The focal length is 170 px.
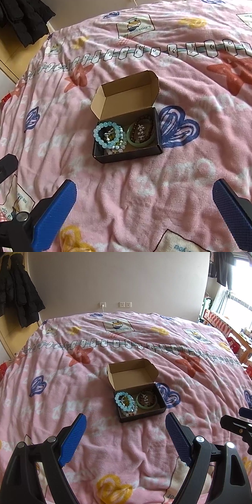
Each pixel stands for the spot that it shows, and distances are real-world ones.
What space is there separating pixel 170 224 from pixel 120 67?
18.81 inches

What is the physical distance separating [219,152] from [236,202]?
0.256 meters

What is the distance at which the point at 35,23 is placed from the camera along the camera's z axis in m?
1.420

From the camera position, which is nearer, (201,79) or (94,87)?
(201,79)

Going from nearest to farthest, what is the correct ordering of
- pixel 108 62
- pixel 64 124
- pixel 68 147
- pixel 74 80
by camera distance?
pixel 68 147
pixel 64 124
pixel 108 62
pixel 74 80

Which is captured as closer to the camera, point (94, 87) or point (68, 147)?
point (68, 147)

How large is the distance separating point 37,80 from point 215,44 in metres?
0.775

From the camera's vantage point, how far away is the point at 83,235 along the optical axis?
308 millimetres

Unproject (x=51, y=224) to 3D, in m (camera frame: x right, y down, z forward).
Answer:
(-0.044, 0.054, 0.079)

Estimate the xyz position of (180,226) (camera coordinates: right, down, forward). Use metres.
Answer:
(0.096, 0.185, 0.265)

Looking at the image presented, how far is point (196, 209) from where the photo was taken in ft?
0.875

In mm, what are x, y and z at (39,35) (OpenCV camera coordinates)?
(-973, -996, 1544)

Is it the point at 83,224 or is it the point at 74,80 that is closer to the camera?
the point at 83,224

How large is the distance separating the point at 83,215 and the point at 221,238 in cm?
28.8

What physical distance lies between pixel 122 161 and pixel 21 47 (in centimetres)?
195.2

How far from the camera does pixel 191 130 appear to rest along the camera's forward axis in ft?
1.166

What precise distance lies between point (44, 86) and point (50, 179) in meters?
0.447

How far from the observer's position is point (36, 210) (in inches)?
3.09

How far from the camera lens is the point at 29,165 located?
0.479 metres

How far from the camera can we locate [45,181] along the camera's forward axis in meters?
0.429

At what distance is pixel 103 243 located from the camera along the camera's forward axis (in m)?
0.298

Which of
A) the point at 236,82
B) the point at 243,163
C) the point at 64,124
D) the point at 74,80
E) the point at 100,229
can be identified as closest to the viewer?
the point at 243,163

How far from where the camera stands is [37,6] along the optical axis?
146.5 cm
